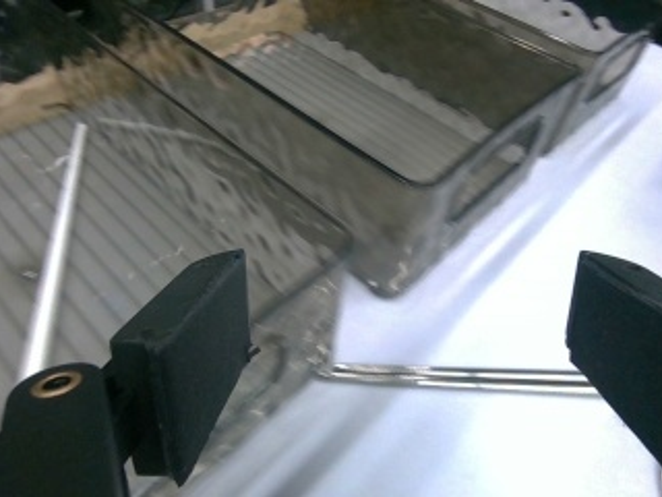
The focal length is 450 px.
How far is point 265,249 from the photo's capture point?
204 mm

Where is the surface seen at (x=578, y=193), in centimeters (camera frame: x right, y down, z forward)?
(16.4, -3.7, 28.5)

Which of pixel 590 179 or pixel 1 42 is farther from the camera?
pixel 590 179

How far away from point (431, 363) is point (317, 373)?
52 mm

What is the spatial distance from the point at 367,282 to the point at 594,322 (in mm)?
144

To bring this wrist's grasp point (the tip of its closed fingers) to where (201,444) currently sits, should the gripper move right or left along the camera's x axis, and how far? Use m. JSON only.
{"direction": "left", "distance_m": 0.041}

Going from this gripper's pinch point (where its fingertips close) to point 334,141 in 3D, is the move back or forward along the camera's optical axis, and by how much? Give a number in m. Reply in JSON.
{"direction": "forward", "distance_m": 0.068}

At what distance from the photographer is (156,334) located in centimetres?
6.9

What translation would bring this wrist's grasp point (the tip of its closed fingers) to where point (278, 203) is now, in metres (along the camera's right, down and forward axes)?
(-0.039, -0.024, 0.059)

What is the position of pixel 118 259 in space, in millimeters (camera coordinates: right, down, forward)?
(-103, 6, 228)

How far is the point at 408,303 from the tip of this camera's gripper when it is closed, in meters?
0.11

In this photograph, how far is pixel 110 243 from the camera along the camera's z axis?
23.4 cm

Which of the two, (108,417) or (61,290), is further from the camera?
(61,290)

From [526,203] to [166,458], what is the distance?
260 mm

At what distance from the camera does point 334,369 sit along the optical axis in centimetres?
19.7

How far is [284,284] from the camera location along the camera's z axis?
0.21 metres

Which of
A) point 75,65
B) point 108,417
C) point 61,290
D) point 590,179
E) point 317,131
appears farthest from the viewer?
point 590,179

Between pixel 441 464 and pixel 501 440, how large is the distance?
0.03 m

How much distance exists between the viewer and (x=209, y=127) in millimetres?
182

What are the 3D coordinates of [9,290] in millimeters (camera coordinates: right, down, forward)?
(-144, 19, 214)

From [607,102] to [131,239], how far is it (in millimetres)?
364

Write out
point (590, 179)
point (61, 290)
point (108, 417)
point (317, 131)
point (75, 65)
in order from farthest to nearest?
point (590, 179), point (75, 65), point (61, 290), point (317, 131), point (108, 417)

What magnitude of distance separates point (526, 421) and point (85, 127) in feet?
0.98

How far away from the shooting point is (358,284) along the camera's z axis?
0.746ft

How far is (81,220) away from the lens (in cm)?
24.2

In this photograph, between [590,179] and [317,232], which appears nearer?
[317,232]

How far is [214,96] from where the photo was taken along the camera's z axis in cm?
23.3
